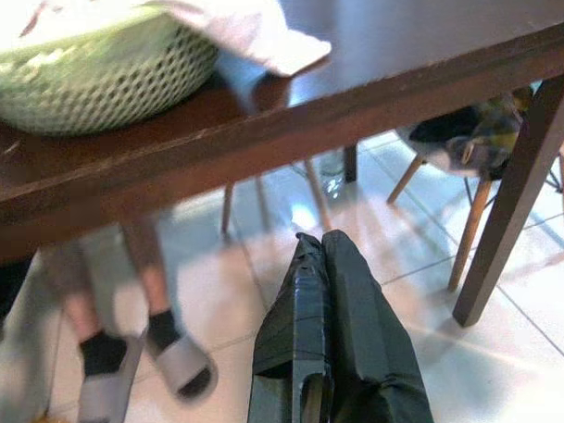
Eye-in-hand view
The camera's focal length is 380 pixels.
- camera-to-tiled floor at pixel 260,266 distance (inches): 43.6
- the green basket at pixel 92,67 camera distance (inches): 11.4
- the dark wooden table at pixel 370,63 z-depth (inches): 14.8
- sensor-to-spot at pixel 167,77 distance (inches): 13.1
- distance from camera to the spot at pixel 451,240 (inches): 42.9
